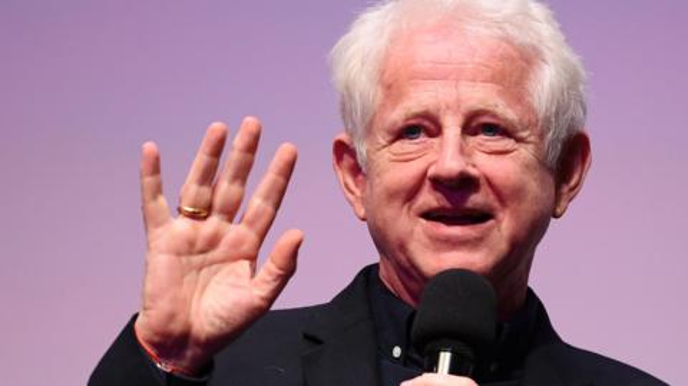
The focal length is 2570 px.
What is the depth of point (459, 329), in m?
5.06
